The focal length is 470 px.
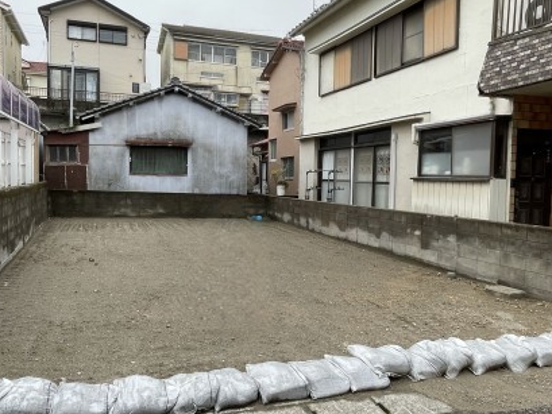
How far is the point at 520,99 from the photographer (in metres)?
7.39

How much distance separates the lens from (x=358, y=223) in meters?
10.4

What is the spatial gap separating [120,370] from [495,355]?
9.61ft

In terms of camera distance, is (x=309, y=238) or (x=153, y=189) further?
(x=153, y=189)

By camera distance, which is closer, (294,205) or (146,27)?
(294,205)

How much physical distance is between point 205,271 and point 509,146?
507cm

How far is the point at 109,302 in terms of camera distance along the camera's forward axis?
5240 mm

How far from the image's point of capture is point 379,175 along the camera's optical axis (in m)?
11.1

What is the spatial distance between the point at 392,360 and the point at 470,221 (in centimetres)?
429

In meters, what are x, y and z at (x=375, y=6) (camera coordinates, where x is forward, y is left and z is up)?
(10.76, -2.26, 4.58)

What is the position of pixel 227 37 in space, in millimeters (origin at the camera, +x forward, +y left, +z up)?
(31164, 3277, 11366)

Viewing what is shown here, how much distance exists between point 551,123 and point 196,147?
40.6 feet

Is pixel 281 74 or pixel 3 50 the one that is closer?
pixel 281 74

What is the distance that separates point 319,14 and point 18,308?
10688 mm

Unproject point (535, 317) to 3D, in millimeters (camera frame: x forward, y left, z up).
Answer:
(5223, -2796, -1196)

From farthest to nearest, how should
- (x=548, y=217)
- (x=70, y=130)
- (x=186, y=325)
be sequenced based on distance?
1. (x=70, y=130)
2. (x=548, y=217)
3. (x=186, y=325)

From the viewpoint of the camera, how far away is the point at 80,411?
8.95 feet

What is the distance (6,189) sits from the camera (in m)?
7.51

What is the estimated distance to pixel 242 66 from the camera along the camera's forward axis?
104 ft

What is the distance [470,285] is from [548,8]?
4003 millimetres

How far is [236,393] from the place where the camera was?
10.1 ft

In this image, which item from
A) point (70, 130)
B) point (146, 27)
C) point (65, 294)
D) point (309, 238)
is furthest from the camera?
point (146, 27)

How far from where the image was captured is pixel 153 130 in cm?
1718
